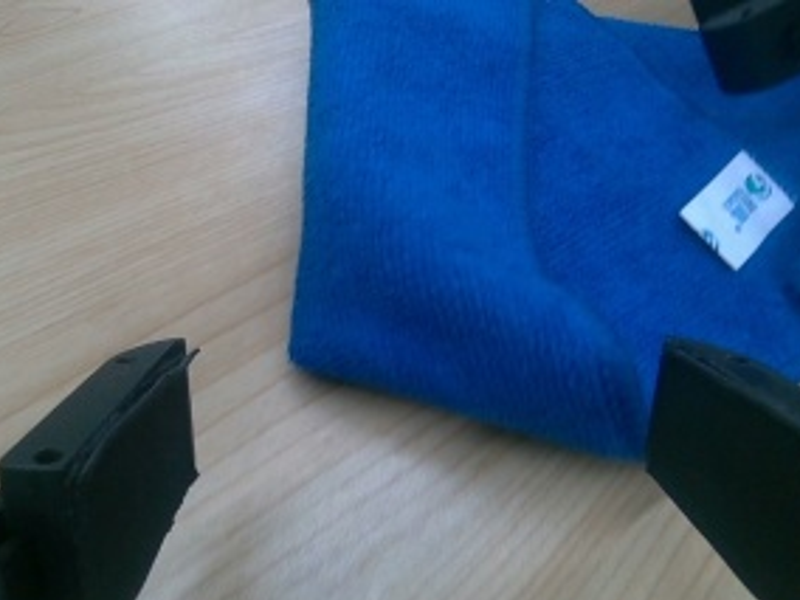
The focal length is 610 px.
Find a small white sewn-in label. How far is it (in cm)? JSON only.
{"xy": [742, 204], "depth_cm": 17.4}
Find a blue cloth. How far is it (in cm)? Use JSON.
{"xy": [519, 142], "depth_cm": 16.8}
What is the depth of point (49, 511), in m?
0.063
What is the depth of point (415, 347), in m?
0.135
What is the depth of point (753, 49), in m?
0.160
